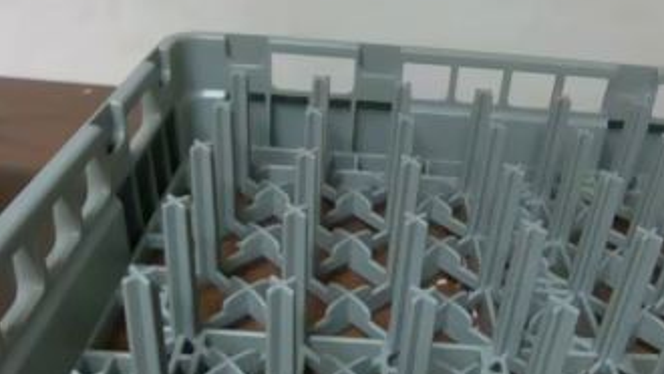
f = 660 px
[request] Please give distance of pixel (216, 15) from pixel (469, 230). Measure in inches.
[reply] 12.1 in
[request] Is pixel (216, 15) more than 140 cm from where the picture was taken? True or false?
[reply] false
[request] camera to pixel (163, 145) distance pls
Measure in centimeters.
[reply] 42.7 cm
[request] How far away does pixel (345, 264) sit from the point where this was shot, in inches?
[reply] 15.5 in
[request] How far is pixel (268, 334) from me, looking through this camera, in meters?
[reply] 0.261 m
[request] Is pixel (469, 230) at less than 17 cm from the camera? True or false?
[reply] false
